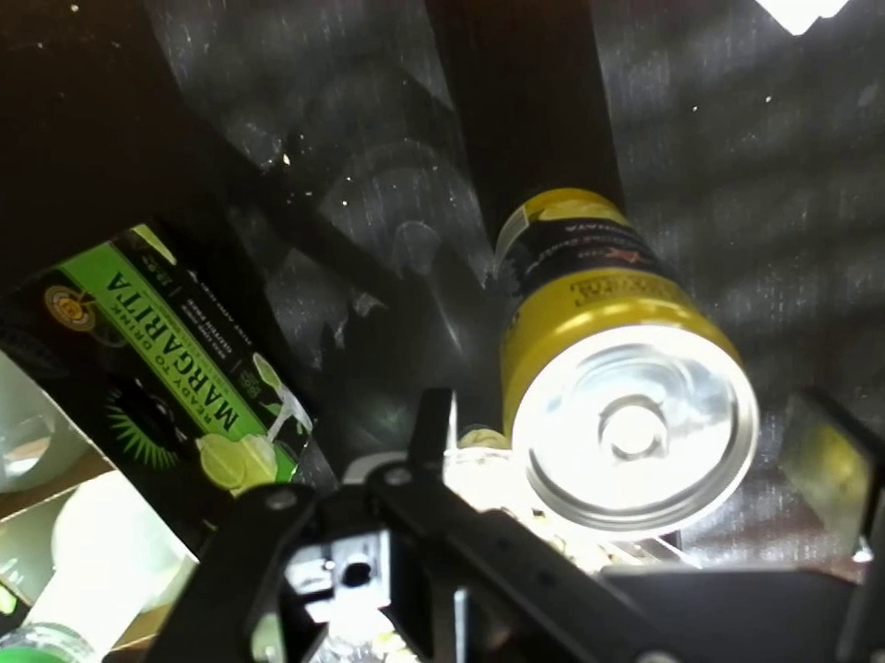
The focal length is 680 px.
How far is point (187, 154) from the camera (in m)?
0.27
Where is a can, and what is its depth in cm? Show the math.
Pixel: (630, 408)
Edges: (511, 447), (687, 298)
Apparent span = √((687 − 511)² + (447 − 298)²) = 231 px
True span ≈ 5.4 cm
Depth = focal length × true span / apparent span = 680 × 5.4 / 231 = 15.9 cm
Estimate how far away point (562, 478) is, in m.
0.16
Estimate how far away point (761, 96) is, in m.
0.26
